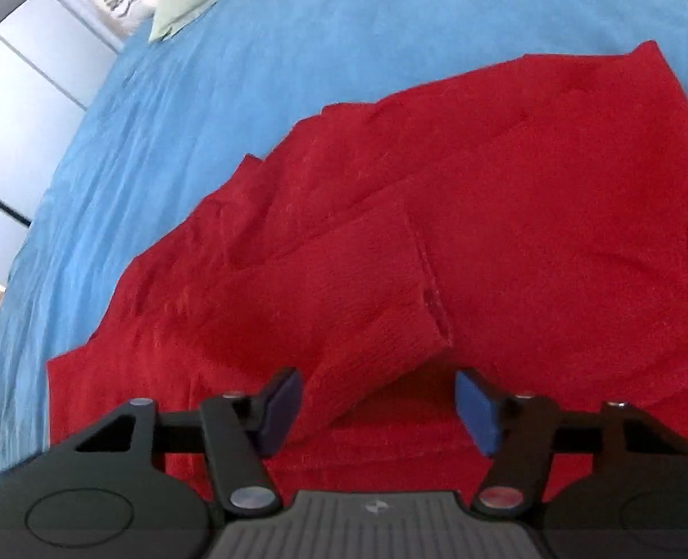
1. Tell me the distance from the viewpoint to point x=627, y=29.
Approx. 18.6 cm.
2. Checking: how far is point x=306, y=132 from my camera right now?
Approx. 28.4 cm.
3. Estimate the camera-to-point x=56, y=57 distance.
Approx. 103.5 cm.
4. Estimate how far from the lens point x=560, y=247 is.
Approx. 14.1 cm.
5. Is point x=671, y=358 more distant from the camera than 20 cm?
No.
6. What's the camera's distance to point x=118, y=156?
Approx. 53.2 cm.
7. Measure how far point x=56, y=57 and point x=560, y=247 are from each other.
Approx. 157.1 cm.
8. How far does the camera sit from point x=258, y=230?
Approx. 26.5 cm.
